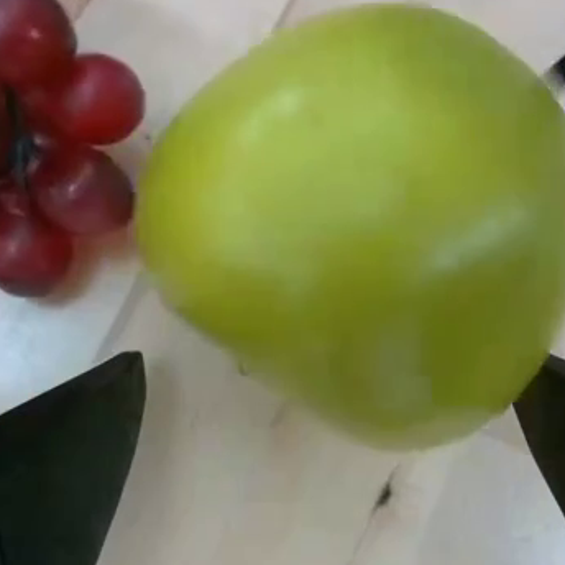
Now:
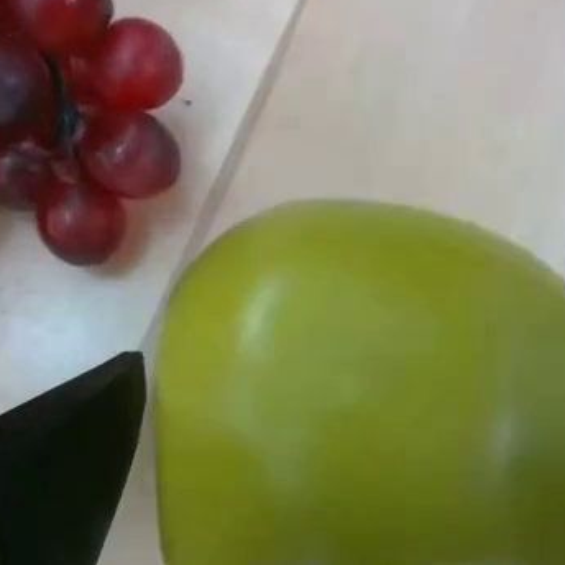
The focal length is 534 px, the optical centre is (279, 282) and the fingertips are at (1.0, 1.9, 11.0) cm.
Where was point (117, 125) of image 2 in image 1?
[72, 162]
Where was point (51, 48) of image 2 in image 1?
[10, 79]
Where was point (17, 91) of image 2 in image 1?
out of view
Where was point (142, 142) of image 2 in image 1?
[96, 181]
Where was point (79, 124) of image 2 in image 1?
[33, 156]
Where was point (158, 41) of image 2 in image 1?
[121, 79]
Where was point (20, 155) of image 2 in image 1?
out of view
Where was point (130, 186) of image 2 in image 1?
[80, 224]
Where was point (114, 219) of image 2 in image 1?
[61, 252]
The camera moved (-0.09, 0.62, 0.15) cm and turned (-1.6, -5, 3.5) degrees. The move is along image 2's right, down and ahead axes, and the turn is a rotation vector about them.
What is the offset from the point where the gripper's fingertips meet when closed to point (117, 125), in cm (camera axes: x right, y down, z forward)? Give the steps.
Same point in image 1: (72, 162)
Lens distortion: small
With the camera's turn undone = (72, 162) rotated by (1.6, 5, -3.5) degrees = (116, 161)
Parallax in y = 161 - 125 = 36 px
Pixels from centre = 161 - 282 = -121 px
Depth = (focal length * move down - pixels from centre * move ahead) / parallax = (534 * 0.62 - (-121) * 0.15) / 36 = (331.08 - (-18.15)) / 36 = 349.23 / 36 = 9.7 cm
Right of the camera = (x - centre x) * depth / focal length = (117 - 279) * 9.7 / 534 = -2.9 cm
Down from the camera = (y - centre y) * depth / focal length = (125 - 282) * 9.7 / 534 = -2.9 cm
From the fingertips = (right, down, depth) - fingertips = (-2.9, -2.9, 9.7) - (1.0, 1.9, 11.0) = (-3.9, -4.8, -1.3) cm
Would the fingertips close on that exact spot? no
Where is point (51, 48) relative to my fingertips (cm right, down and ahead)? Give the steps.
Same point in image 1: (10, 79)
Lens distortion: small
With the camera's turn undone = (10, 79) rotated by (1.6, 5, -3.5) degrees = (52, 85)
Parallax in y = 85 - 48 = 37 px
Pixels from centre = 85 - 282 = -197 px
Depth = (focal length * move down - pixels from centre * move ahead) / parallax = (534 * 0.62 - (-197) * 0.15) / 37 = (331.08 - (-29.55)) / 37 = 360.63 / 37 = 9.7 cm
Right of the camera = (x - centre x) * depth / focal length = (51 - 279) * 9.7 / 534 = -4.1 cm
Down from the camera = (y - centre y) * depth / focal length = (48 - 282) * 9.7 / 534 = -4.3 cm
From the fingertips = (right, down, depth) - fingertips = (-4.1, -4.3, 9.7) - (1.0, 1.9, 11.0) = (-5.1, -6.2, -1.3) cm
Would the fingertips close on that exact spot? no
